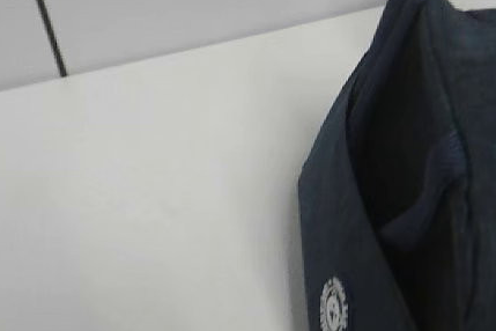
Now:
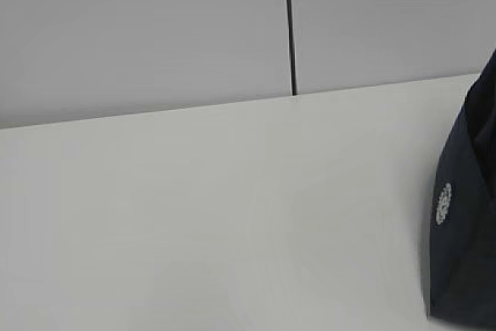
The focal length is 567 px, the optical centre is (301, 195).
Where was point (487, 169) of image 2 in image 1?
[420, 309]
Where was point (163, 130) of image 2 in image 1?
out of view
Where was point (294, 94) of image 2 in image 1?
[63, 75]
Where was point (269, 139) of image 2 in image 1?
[33, 168]
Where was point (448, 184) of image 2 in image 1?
[336, 281]
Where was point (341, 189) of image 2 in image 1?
[163, 250]
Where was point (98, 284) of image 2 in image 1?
out of view
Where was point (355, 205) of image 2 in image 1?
[189, 277]
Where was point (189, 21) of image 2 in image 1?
out of view
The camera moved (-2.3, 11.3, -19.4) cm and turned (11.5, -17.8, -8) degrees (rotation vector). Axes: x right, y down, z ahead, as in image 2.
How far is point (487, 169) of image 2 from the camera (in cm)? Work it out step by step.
Match in image 1: (420, 309)
Lens distortion: small
With the camera's turn undone = (420, 309) rotated by (-11.5, 17.8, 8) degrees = (610, 491)
Disparity in y = 491 - 169 = 322 px
Pixels from centre = 491 - 195 = 296 px
Depth = (focal length × move down - pixels from centre × move ahead) / disparity = (567 × 11.3 - 296 × (-19.4)) / 322 = (6407.1 - (-5742.4)) / 322 = 12149.5 / 322 = 37.7 cm
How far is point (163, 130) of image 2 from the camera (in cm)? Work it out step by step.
Match in image 1: out of view, so can't triangulate
Depth ≈ 65.6 cm
